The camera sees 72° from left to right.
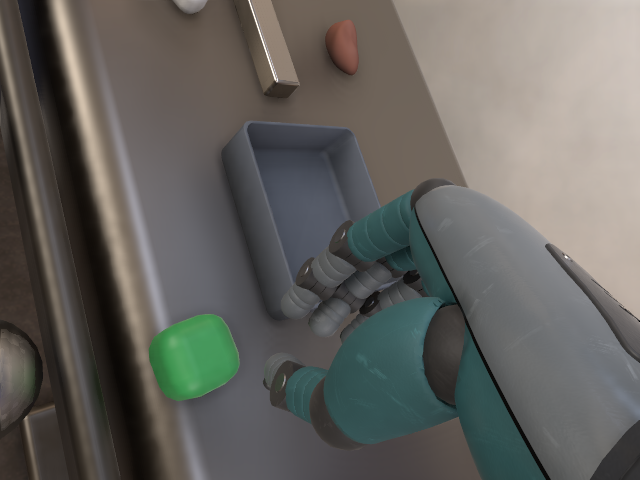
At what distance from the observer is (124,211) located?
0.304 meters

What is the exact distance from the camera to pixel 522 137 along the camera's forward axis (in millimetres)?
1116

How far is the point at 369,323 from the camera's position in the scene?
110 mm

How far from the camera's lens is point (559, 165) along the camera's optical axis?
41.68 inches

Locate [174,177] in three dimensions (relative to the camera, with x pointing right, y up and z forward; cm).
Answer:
(-10.9, 4.7, 33.2)

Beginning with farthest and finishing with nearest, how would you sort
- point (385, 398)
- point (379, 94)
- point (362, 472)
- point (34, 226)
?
point (379, 94) → point (362, 472) → point (34, 226) → point (385, 398)

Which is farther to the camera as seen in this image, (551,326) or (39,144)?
(39,144)

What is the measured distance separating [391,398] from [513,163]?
1.171m

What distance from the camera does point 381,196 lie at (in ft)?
1.546

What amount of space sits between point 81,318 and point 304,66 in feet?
1.105

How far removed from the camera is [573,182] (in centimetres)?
104.0

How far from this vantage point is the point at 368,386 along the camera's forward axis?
0.104 m

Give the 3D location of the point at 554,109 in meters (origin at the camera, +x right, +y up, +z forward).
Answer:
(0.560, 0.311, 1.052)

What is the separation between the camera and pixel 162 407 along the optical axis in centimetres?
27.7

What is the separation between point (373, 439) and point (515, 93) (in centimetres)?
118.8

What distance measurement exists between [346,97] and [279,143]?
0.148 meters

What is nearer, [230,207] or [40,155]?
[40,155]

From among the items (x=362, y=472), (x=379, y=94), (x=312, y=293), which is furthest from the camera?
(x=379, y=94)

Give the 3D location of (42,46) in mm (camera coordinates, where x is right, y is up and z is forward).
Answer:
(-207, 144, 329)

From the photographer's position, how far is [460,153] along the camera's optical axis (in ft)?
4.100

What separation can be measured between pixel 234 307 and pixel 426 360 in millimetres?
245

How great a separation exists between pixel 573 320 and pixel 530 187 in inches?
45.38
